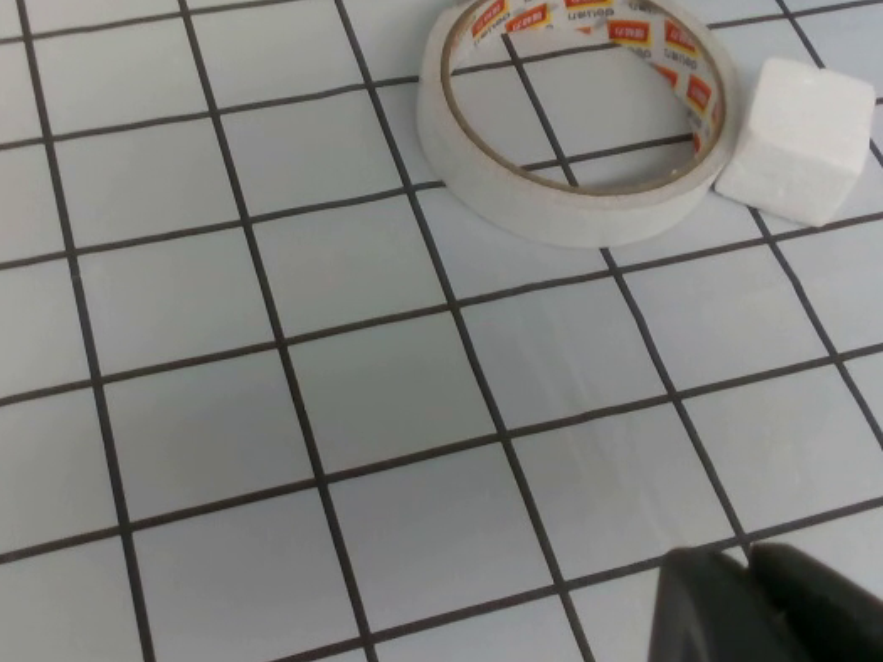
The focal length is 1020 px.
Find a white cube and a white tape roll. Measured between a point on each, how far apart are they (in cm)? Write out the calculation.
White cube: at (798, 113), depth ≈ 32.6 cm
White tape roll: at (572, 110), depth ≈ 35.5 cm
Difference in the image plane ≈ 6.5 cm
Depth difference = 35.5 - 32.6 = 2.9 cm
Straight-line distance = sqrt(difference in the image plane^2 + depth difference^2) = sqrt(6.5^2 + 2.9^2) = 7.1 cm
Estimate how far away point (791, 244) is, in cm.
33.3
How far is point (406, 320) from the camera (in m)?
0.306
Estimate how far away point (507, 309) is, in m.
0.310
